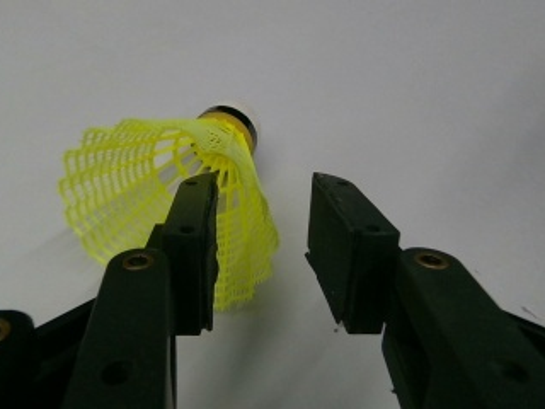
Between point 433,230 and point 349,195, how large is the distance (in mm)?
72

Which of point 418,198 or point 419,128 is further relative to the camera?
point 419,128

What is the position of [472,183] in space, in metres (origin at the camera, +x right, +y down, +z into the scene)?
(0.086, -0.009, 0.167)

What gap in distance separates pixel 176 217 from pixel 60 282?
7.2 centimetres

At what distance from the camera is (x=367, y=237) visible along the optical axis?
76 millimetres

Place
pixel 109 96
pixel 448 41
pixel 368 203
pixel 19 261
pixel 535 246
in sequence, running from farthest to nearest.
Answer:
pixel 448 41
pixel 109 96
pixel 535 246
pixel 19 261
pixel 368 203

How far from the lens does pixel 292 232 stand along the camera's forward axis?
0.465ft

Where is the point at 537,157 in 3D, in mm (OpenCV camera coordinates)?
(121, -22, 180)

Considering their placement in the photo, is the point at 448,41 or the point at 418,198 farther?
the point at 448,41

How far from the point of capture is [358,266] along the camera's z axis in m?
0.08

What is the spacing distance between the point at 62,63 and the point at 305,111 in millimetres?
134

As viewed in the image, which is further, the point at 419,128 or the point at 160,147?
the point at 419,128

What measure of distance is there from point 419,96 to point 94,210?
6.66 inches

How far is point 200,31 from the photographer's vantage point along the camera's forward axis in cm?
22.0

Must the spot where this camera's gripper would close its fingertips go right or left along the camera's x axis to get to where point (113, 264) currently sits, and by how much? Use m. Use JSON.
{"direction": "left", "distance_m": 0.029}

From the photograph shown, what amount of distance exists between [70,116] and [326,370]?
0.15m

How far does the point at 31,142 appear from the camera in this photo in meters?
0.15

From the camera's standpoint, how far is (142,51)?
0.667ft

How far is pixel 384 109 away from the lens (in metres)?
0.19

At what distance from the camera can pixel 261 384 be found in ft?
0.36

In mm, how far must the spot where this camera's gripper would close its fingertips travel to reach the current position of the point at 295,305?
35

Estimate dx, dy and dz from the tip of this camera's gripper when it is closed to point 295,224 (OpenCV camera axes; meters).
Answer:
(0.009, 0.006, 0.032)

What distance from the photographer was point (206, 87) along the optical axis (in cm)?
18.9

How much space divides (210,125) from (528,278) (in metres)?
0.13

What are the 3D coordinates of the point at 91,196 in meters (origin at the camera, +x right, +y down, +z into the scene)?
(-0.063, -0.003, 0.124)

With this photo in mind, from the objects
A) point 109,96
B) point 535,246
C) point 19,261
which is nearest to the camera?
point 19,261

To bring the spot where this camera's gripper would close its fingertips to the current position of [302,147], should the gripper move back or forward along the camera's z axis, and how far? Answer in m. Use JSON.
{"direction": "forward", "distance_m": 0.057}
